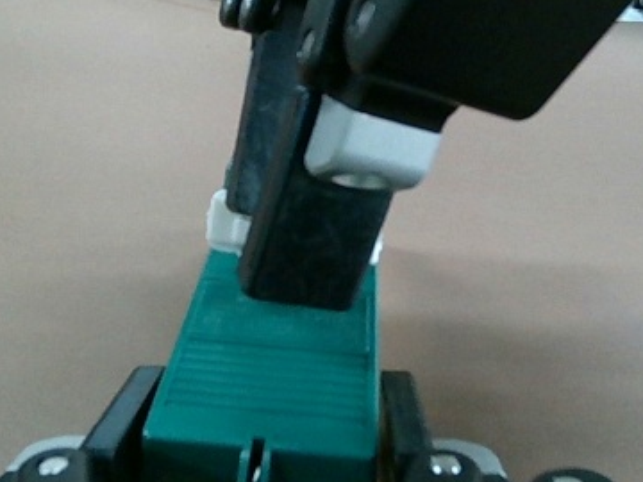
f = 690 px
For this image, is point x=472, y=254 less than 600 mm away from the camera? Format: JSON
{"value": true}

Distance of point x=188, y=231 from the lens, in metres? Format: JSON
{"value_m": 0.24}

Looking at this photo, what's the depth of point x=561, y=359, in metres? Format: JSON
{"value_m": 0.20}

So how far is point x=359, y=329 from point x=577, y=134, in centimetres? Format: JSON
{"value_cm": 24}

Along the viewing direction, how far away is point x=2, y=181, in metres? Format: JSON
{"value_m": 0.27}

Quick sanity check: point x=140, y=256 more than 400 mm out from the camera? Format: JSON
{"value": false}

